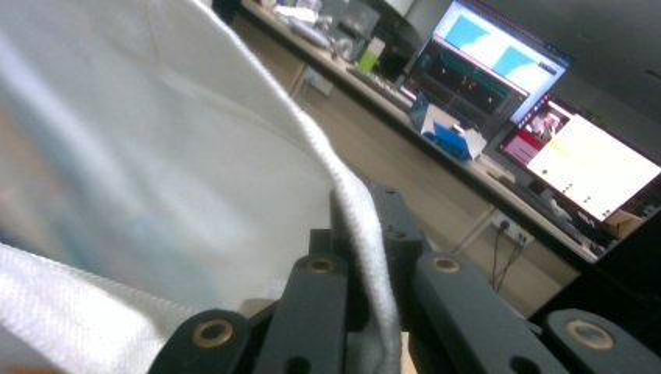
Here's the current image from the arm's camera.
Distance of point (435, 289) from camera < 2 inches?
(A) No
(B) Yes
A
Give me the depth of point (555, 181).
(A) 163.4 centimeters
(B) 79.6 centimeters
A
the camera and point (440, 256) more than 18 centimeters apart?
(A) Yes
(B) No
B
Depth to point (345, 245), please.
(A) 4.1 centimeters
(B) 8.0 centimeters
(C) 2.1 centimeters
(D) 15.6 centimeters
B
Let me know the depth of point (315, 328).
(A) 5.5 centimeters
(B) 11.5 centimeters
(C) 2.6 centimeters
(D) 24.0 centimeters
A
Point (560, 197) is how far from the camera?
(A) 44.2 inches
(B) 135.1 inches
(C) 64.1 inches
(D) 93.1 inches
C
